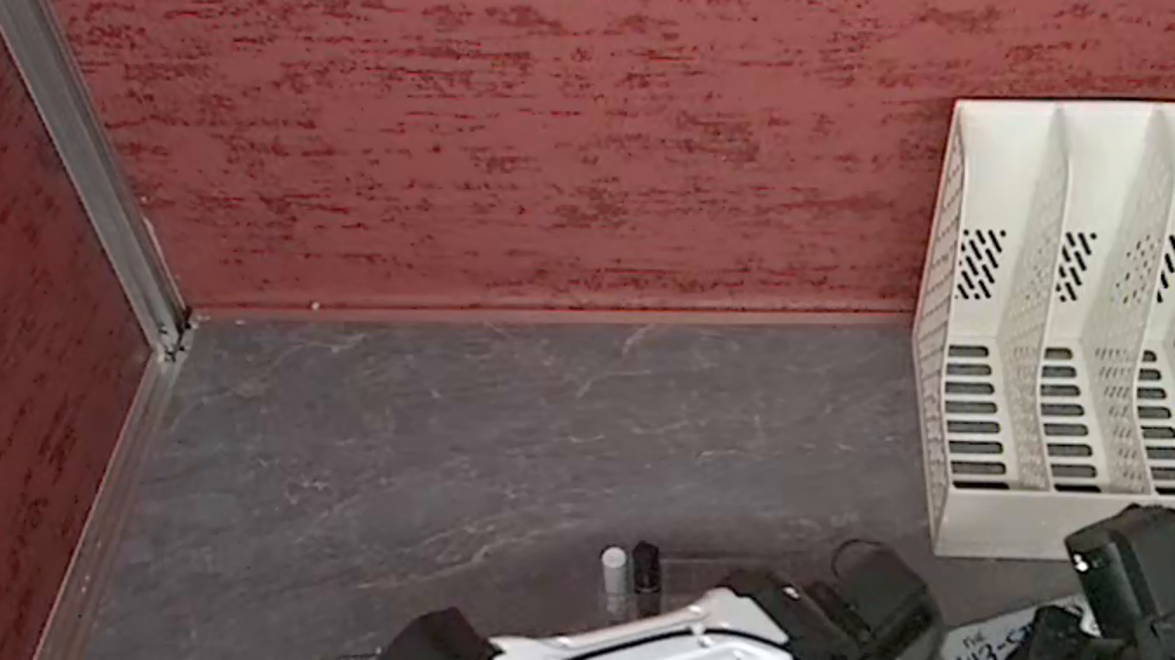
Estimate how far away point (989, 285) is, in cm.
117.0
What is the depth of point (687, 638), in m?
0.621
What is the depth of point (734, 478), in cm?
112.7
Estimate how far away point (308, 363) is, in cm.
120.3
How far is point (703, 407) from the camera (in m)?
1.170
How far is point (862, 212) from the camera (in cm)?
117.3
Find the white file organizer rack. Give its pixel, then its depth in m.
(1076, 313), 1.190 m
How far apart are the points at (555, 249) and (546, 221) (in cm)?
3.6
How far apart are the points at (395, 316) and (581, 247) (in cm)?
20.1
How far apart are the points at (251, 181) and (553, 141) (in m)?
0.287
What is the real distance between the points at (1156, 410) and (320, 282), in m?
0.810
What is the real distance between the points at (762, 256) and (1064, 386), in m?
0.312
